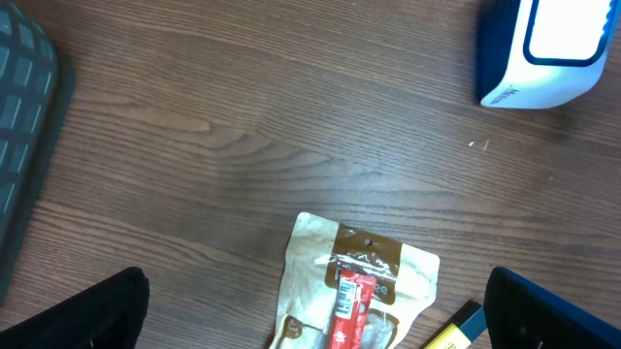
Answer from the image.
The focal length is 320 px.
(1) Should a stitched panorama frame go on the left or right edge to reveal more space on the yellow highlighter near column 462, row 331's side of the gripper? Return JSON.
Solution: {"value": "right"}
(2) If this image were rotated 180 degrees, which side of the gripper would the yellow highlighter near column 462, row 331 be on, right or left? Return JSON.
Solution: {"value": "left"}
